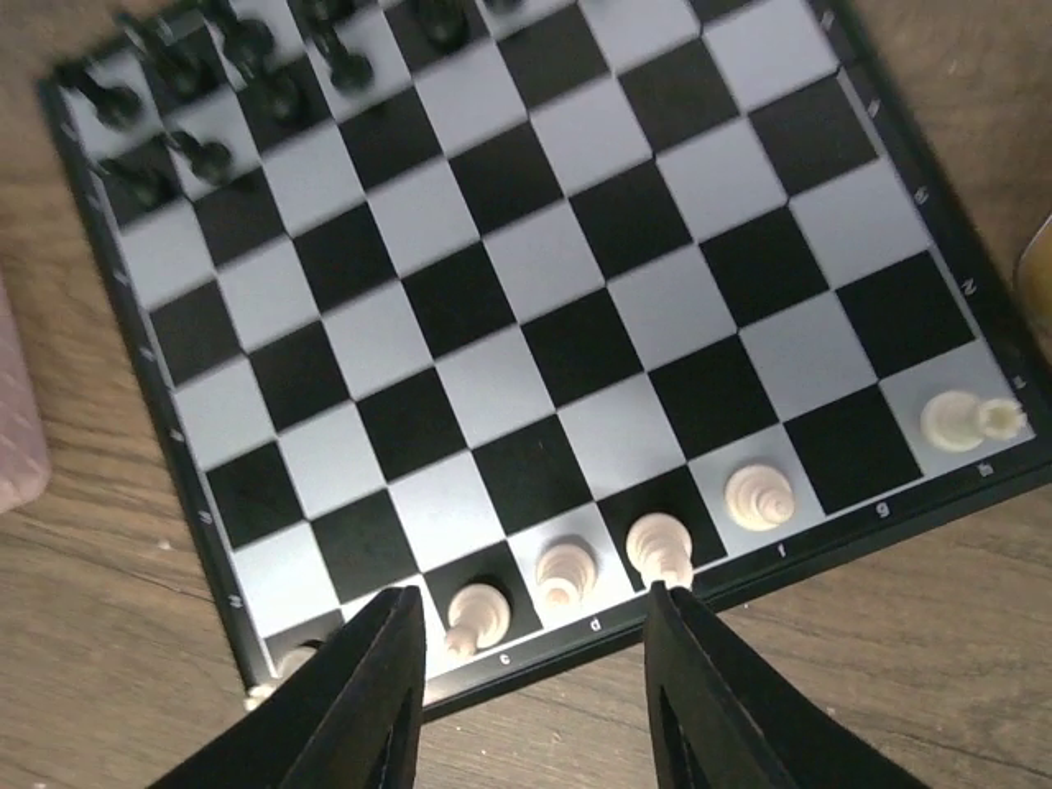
### For a two-finger grasp, how wide is the white pawn at pixel column 959, row 419 in m? Reply in plain English.
In reality, the white pawn at pixel column 959, row 419 is 0.015 m wide.

